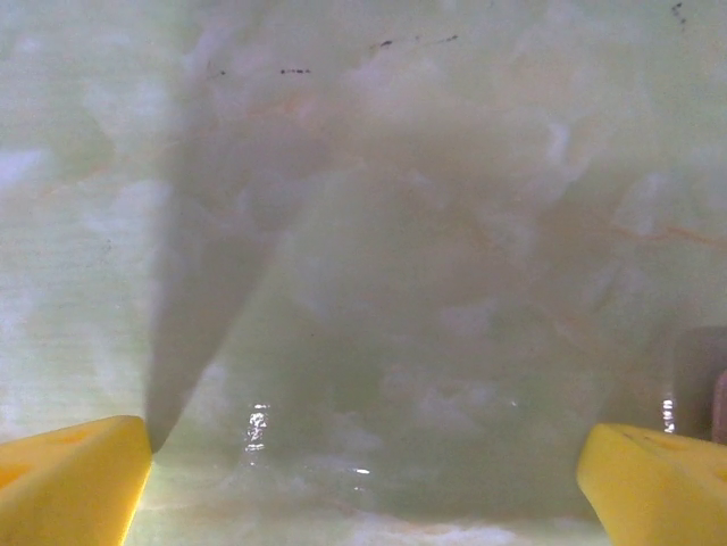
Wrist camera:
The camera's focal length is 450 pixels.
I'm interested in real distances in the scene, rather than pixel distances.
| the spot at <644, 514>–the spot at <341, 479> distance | 5.6 centimeters. |
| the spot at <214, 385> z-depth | 9.2 centimeters. |
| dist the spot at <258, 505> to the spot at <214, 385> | 2.9 centimeters. |
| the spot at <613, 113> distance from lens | 8.0 centimeters. |
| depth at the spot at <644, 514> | 7.4 centimeters. |
